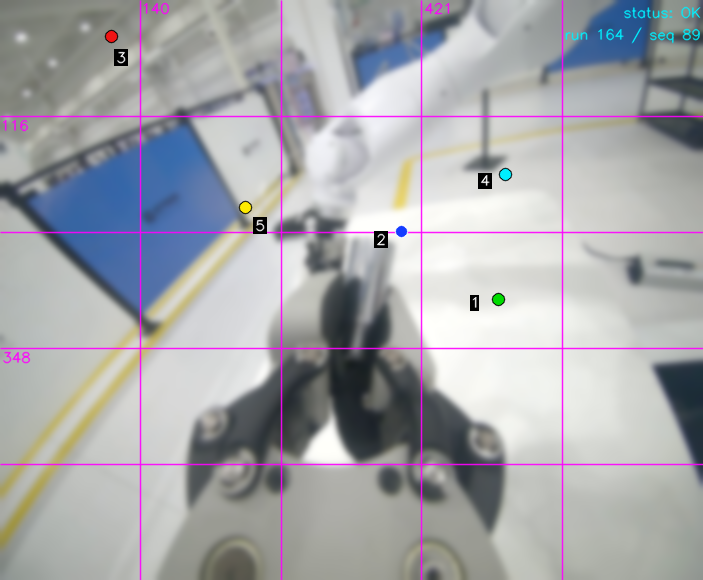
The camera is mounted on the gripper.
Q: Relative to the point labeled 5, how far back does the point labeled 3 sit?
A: 0.65 m
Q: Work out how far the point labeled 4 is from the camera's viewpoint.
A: 2.04 m
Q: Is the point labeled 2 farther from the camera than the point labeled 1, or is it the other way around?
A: the point labeled 2
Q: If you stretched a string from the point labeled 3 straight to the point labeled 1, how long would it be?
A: 6.61 m
